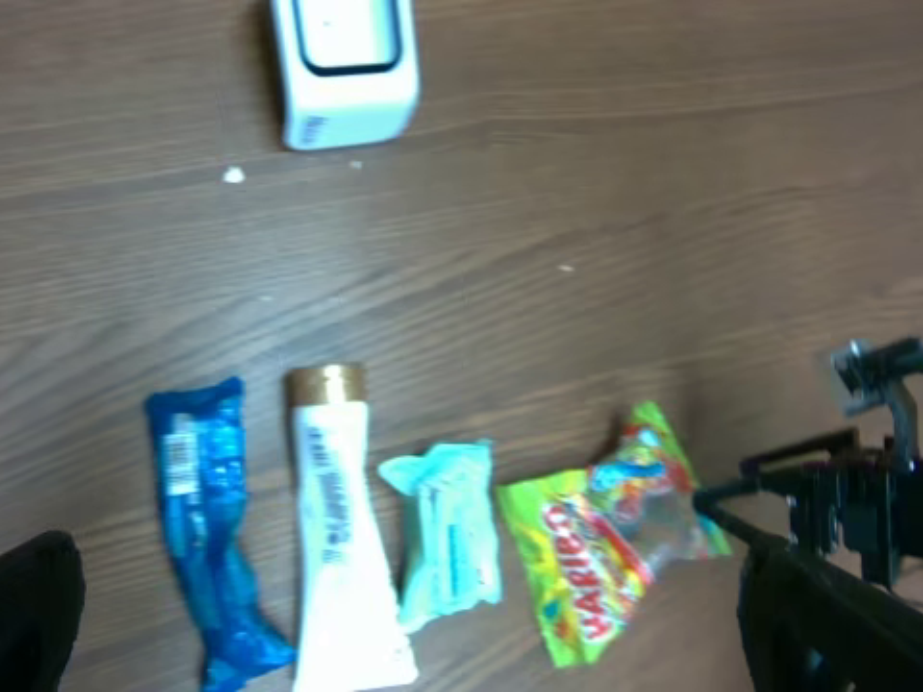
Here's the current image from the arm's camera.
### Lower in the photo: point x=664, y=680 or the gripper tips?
In the photo, point x=664, y=680 appears lower than the gripper tips.

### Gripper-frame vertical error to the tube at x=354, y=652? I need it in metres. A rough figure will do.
It's 0.28 metres down in the gripper's frame.

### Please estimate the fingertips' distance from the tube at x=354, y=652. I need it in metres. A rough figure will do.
It measures 0.34 metres.

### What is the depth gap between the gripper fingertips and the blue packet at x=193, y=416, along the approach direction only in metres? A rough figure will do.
About 0.26 metres along the axis.

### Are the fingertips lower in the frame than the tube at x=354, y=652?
No.

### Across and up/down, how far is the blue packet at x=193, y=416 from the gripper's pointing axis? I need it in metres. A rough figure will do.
You'd move 0.13 metres left and 0.13 metres down.

